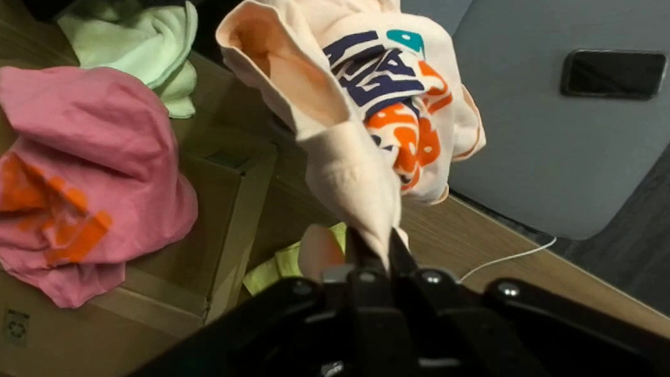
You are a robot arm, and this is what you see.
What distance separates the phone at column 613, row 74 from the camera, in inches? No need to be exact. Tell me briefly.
Measured from the camera, the phone at column 613, row 74 is 31 inches away.
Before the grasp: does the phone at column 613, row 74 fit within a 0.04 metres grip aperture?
no
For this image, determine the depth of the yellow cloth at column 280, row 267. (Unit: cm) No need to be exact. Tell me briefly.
The distance from the camera to the yellow cloth at column 280, row 267 is 79 centimetres.
